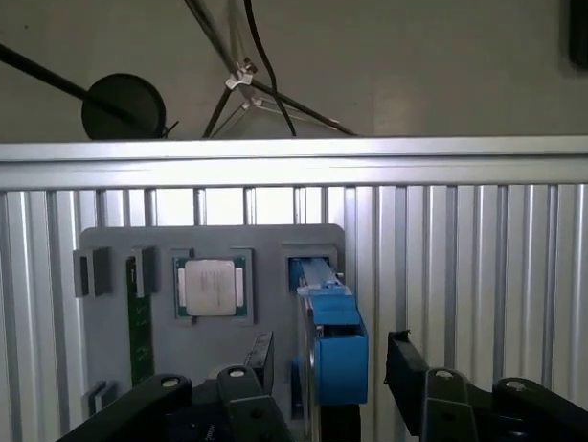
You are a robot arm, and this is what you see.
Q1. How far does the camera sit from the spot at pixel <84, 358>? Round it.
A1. 0.30 m

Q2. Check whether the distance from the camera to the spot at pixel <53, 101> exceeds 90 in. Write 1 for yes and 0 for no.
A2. 0

